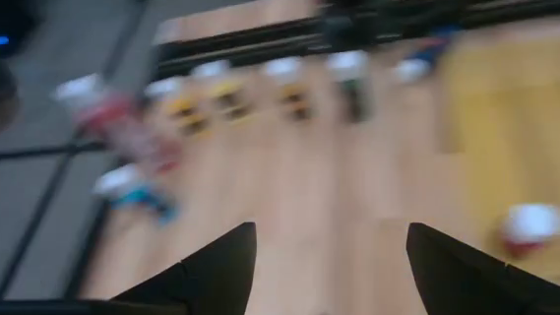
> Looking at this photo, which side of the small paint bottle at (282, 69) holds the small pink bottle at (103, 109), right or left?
left
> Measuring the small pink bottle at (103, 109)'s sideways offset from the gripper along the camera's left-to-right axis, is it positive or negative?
negative
